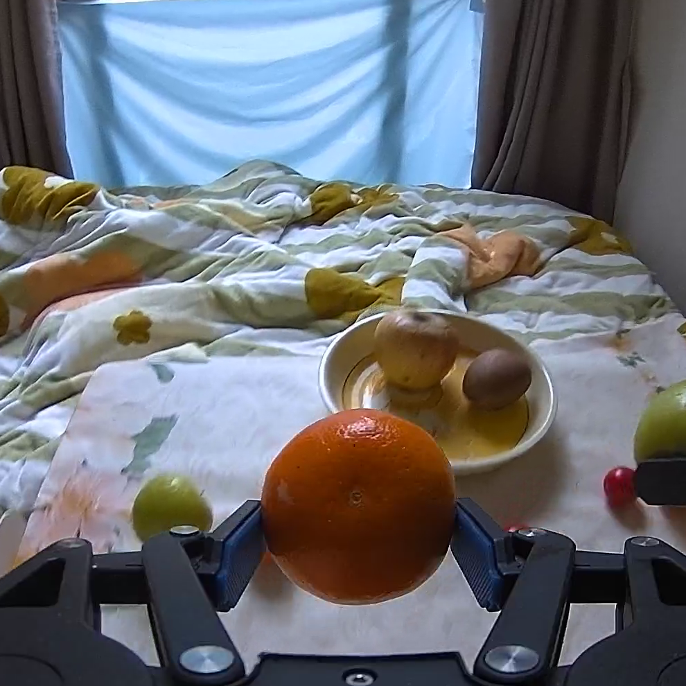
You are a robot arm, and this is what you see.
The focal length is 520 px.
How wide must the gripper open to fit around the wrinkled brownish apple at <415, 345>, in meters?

0.067 meters.

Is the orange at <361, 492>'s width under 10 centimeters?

Yes.

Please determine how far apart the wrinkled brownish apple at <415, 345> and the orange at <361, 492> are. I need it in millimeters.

294 millimeters.

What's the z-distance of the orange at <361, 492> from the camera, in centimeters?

12.2 centimeters.

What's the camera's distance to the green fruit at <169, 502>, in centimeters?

30.4 centimeters.

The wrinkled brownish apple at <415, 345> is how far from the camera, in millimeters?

405 millimeters.

